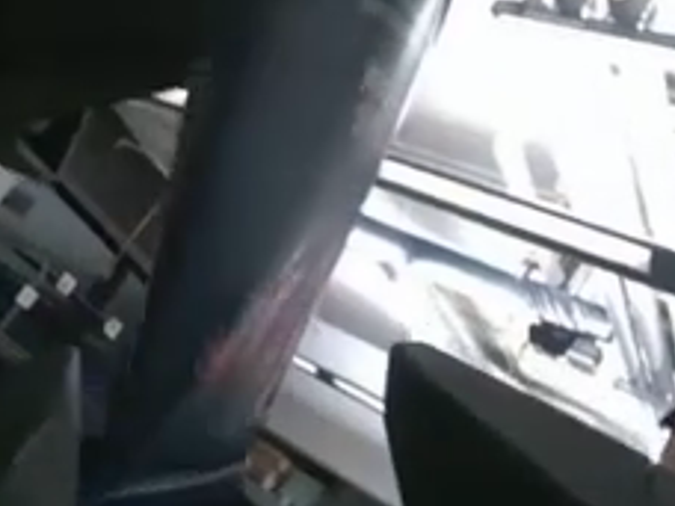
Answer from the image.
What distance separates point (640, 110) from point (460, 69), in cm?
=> roughly 66.8 centimeters
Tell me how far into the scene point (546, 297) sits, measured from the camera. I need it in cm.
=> roughly 428.6 centimeters
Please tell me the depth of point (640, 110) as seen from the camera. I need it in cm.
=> roughly 300.6 centimeters
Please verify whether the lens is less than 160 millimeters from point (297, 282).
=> yes
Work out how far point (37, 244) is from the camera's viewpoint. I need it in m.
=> roughly 5.195 meters
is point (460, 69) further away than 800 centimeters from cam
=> no
